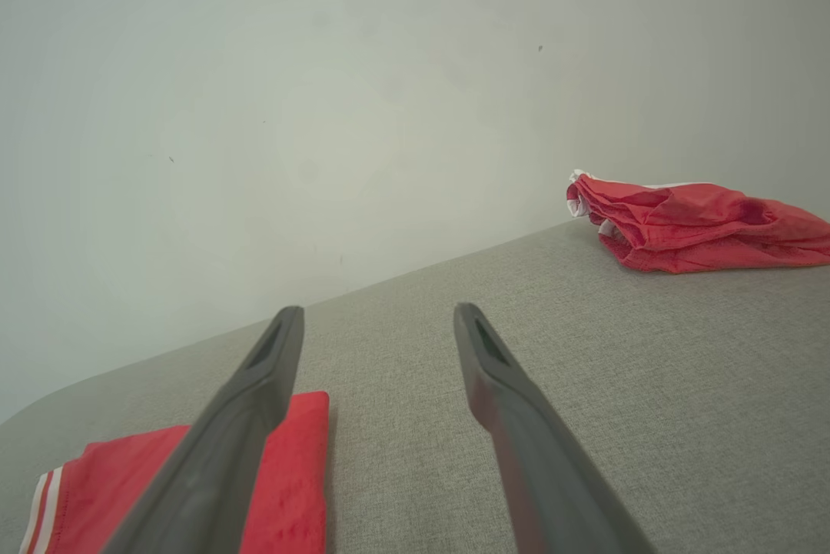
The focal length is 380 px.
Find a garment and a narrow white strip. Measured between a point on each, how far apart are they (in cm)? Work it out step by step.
Garment: at (687, 228), depth ≈ 28.3 cm
Narrow white strip: at (55, 479), depth ≈ 26.2 cm
Gap in the image plane ≈ 50.0 cm
Depth gap = 28.3 − 26.2 = 2.1 cm
Total distance = √(gap in the image plane² + depth gap²) = √(50.0² + 2.1²) = 50.0 cm
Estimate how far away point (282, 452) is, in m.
0.227
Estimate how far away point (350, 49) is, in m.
0.532
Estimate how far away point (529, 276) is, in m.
0.365
